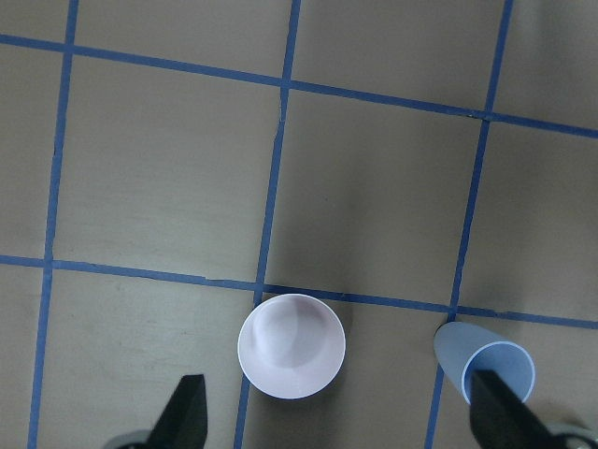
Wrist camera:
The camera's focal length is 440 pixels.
- If I'm looking through this camera, how far away is the surface at (x=234, y=61)?
- Around 49.4 cm.
- What is the depth value of the surface at (x=216, y=356)?
- Around 52.6 cm.
- The surface at (x=414, y=401) is how far from the camera?
- Around 55.2 cm.
- Tell me the distance from the camera to the surface at (x=500, y=353).
- Around 48.7 cm.
- Estimate the distance from the camera to the surface at (x=15, y=136).
- Around 48.2 cm.
- Estimate depth: the surface at (x=165, y=51).
- Around 48.6 cm.
- 110 cm — is the surface at (x=99, y=364) closer than that to the camera? Return a boolean.
- True
- dist the surface at (x=500, y=353) to the surface at (x=216, y=356)?
- Around 32.7 cm.
